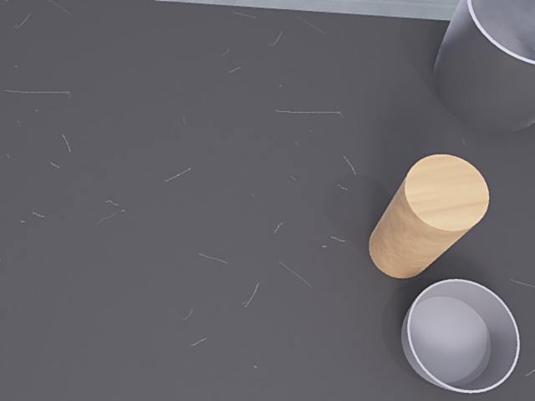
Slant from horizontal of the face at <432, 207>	0 deg
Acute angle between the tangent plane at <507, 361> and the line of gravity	5 deg
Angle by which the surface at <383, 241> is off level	90 deg
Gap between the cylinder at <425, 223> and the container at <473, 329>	1.1 centimetres
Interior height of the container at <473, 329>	2.5 centimetres
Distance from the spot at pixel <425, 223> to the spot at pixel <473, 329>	10.0 centimetres
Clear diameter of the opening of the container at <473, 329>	5.4 centimetres
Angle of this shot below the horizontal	68 deg
